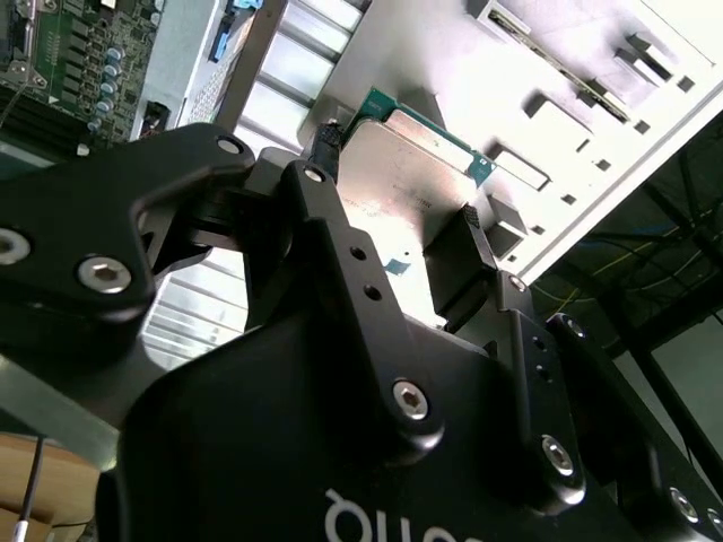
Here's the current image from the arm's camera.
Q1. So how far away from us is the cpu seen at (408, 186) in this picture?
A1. 14.3 cm

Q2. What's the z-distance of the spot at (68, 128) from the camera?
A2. 33.8 cm

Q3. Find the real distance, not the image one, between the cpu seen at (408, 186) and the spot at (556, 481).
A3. 9.6 cm

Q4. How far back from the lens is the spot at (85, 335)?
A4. 6.0 cm

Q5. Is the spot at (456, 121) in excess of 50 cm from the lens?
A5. No

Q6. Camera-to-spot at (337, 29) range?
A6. 31.5 cm

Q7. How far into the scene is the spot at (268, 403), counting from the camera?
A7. 6.6 cm

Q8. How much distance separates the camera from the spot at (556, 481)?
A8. 7.0 cm

